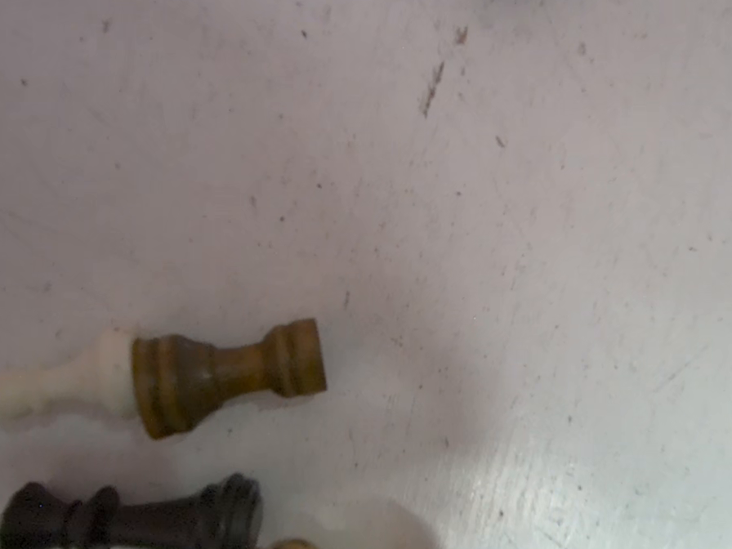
Q: What's the camera depth reading for pixel (478, 21)? Give it in millimeters. No need to be exact. Number only.
A: 107
Q: How far is pixel (590, 95) from where the picture was taken? Give it in millimeters. No need to be exact. Number only.
A: 109
Q: Work out how far pixel (600, 319) is from the camera's viewpoint. Give it in millimeters. No need to be exact. Number only.
A: 116
Q: What's the 3D distance pixel (478, 21) to pixel (590, 95)? Give it in millimeters. No need to be exact. Number only.
A: 27
